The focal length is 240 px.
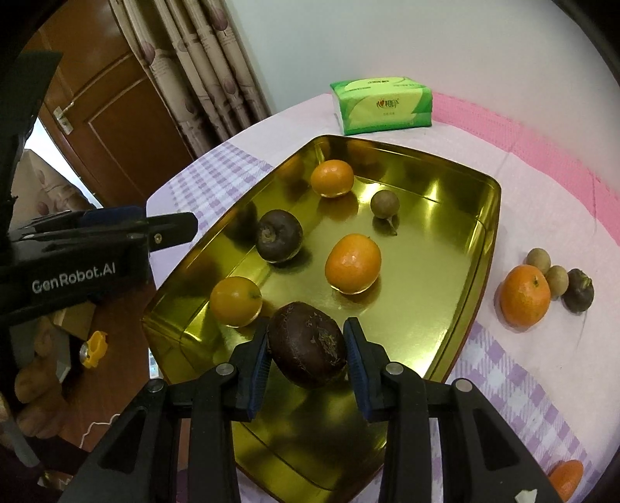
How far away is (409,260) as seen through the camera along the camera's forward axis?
167 millimetres

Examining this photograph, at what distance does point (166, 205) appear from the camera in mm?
324

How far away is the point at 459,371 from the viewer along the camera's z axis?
4.52 inches

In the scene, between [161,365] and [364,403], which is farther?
[161,365]

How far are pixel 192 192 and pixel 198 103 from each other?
33.00 inches

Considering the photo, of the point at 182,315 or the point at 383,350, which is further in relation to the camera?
the point at 182,315

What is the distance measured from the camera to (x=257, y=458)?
0.369 ft

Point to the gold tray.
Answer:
[486, 247]

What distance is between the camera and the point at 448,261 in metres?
0.157

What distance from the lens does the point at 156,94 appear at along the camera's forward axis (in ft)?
2.361

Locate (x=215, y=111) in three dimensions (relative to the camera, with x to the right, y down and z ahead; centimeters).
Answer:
(-41.6, -67.9, 84.8)

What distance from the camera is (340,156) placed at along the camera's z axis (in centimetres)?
21.8

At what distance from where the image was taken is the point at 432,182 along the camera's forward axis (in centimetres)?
17.5

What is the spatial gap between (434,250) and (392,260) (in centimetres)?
3.6

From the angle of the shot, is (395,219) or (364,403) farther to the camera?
(395,219)

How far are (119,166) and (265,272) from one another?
4.016 feet

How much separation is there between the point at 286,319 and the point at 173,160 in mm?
1257

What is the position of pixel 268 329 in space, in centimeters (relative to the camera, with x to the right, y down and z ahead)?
(-1.8, 3.0, 10.4)
